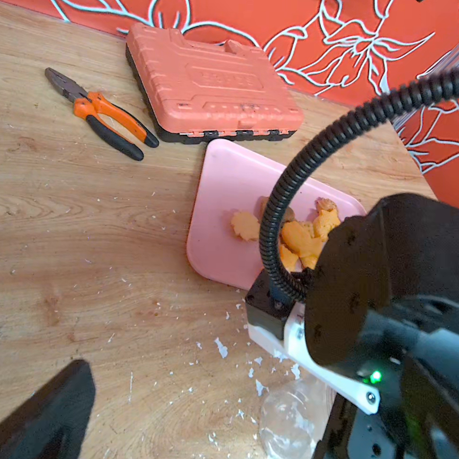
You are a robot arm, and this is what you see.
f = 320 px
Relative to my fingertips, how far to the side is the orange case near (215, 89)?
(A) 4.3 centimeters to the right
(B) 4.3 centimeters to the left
B
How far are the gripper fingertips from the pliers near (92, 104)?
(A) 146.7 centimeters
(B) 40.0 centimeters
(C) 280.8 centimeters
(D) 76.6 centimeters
B
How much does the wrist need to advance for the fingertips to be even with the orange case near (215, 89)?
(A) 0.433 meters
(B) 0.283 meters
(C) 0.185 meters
A
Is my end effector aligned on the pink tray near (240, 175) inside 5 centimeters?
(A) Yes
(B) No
B
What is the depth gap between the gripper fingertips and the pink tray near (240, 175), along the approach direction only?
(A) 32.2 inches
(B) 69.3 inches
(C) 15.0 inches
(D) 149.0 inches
C
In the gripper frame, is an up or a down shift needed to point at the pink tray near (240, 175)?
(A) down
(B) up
A
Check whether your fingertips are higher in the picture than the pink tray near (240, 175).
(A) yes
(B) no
B
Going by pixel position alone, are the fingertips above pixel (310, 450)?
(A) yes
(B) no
A
